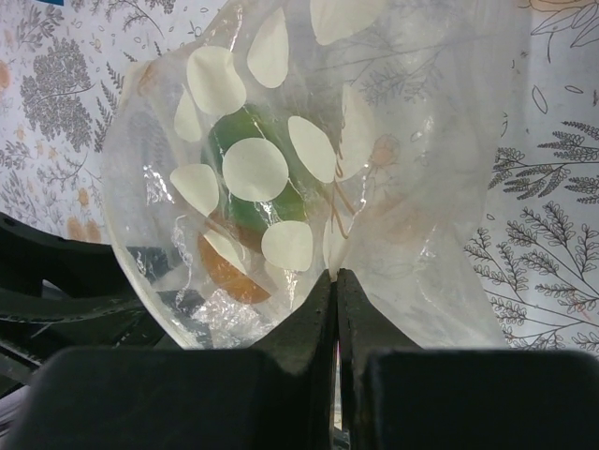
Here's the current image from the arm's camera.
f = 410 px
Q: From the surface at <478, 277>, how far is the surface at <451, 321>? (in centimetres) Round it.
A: 3 cm
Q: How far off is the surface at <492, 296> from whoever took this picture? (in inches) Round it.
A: 8 in
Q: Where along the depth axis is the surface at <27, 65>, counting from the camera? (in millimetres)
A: 458 mm
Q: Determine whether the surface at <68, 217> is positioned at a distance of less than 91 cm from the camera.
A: yes
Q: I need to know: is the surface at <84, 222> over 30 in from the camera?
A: no
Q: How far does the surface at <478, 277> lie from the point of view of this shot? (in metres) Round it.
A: 0.21 m
